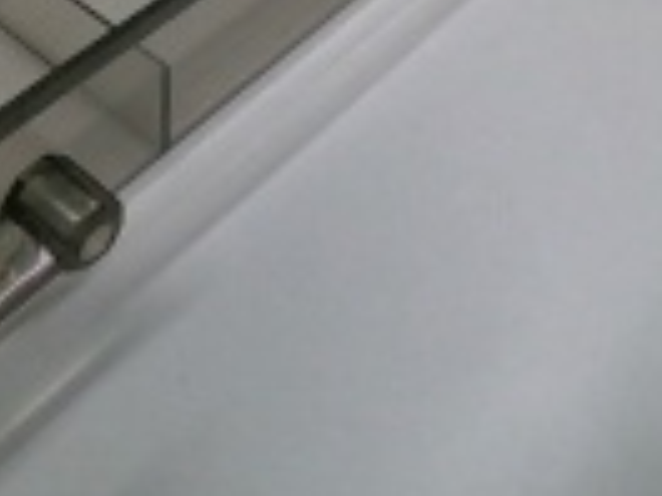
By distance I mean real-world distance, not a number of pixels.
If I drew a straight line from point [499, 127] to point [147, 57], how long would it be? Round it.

2 inches

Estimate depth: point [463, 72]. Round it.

6 inches

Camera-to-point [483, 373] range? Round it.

5 inches

